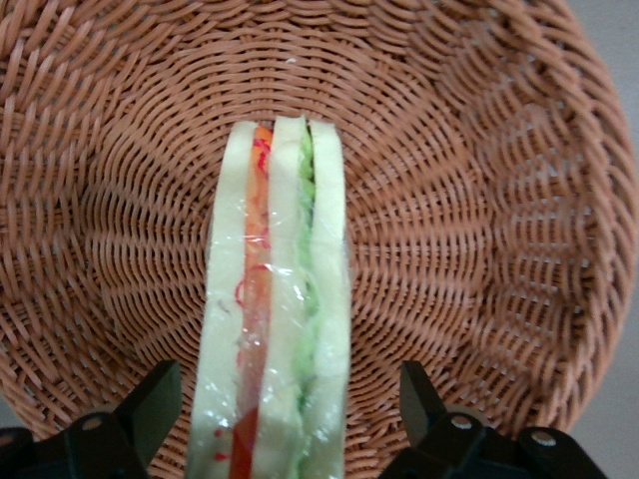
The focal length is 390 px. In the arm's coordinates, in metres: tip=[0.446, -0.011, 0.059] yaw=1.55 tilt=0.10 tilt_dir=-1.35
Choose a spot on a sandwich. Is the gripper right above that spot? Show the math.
Sandwich: at (281, 338)
Spot straight below the gripper: (293, 368)
Offset right in the picture ~ 0.002 m
Offset up in the picture ~ 0.028 m
Picture right, in the arm's axes = (cos(yaw), sin(yaw)) = (cos(1.55), sin(1.55)) = (0.021, 1.000)
Picture up, in the arm's axes = (-sin(yaw), cos(yaw)) = (-1.000, 0.021)
Move = offset right * picture right + offset up * picture up = 0.002 * (0.021, 1.000) + 0.028 * (-1.000, 0.021) = (-0.028, 0.003) m
Target = tip + move = (0.446, -0.011) + (-0.028, 0.003) = (0.418, -0.008) m
Length of the move = sqrt((-0.028)**2 + 0.003**2) = 0.028 m
Lined up (within 0.02 m)? 0.028 >= 0.02, so no
